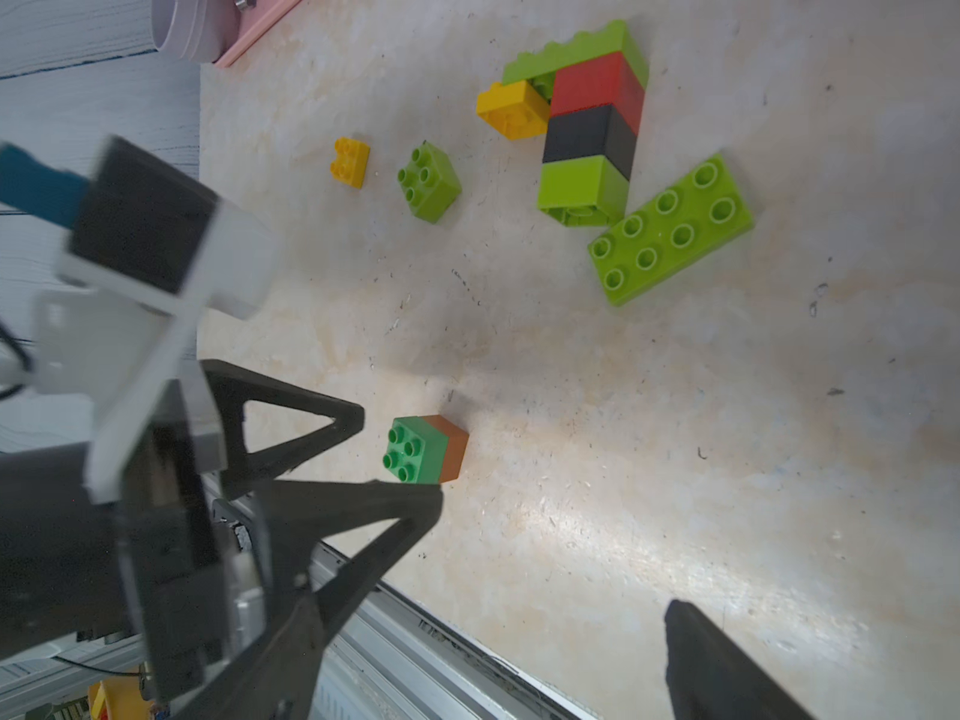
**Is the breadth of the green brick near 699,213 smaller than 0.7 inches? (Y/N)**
N

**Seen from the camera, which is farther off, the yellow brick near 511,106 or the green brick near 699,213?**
the yellow brick

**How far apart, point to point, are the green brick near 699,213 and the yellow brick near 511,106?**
roughly 4 inches

